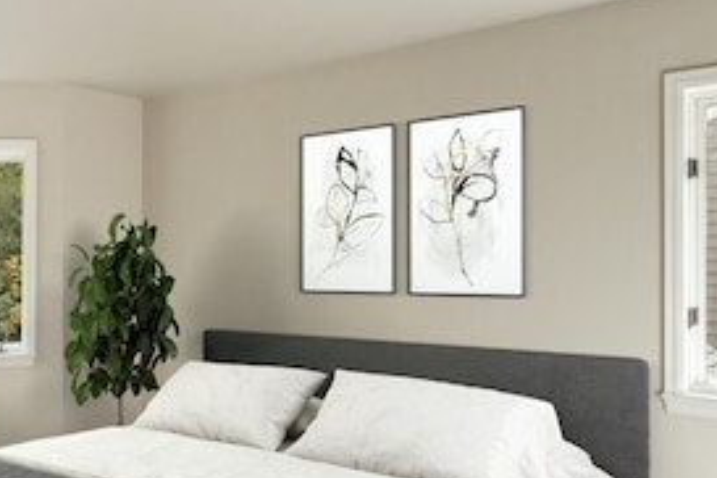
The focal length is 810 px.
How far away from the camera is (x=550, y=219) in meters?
3.59

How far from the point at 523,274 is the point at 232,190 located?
1708 millimetres

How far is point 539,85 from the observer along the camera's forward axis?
143 inches

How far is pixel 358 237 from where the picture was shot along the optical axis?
4059 mm

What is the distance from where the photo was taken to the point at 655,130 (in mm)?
3398

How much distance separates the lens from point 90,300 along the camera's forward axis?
13.6ft

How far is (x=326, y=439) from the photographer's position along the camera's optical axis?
323 cm

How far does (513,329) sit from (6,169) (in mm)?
2895

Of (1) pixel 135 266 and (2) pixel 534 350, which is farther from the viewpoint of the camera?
(1) pixel 135 266

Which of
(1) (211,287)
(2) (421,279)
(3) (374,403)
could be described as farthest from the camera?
(1) (211,287)

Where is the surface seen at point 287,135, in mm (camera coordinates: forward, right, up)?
(4323, -396, 551)

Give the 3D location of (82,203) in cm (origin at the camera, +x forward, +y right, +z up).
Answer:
(449, -160, 21)

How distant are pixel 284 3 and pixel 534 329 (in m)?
1.71

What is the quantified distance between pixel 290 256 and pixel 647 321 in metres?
1.74

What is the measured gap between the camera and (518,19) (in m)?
3.64

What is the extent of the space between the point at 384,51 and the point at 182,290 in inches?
71.8

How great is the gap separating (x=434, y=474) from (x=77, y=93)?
117 inches

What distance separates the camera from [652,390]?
3.37m

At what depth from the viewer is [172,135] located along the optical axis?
4.78 meters

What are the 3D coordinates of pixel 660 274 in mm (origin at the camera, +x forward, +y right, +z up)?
(3367, 1128, -141)

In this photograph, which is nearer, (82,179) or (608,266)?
(608,266)

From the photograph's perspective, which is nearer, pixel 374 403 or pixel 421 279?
pixel 374 403

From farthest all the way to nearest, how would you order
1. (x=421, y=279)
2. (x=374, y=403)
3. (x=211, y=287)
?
(x=211, y=287), (x=421, y=279), (x=374, y=403)
